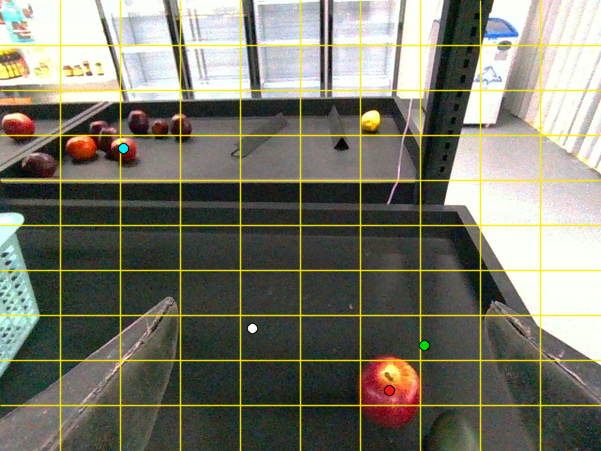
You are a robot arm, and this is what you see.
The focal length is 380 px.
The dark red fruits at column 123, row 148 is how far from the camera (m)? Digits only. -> 1.166
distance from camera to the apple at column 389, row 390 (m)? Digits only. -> 0.441
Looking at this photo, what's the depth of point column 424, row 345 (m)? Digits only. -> 0.576
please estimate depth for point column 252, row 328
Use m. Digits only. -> 0.611
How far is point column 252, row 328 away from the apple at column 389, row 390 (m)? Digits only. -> 0.252
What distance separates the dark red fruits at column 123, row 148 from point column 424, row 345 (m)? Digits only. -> 1.046
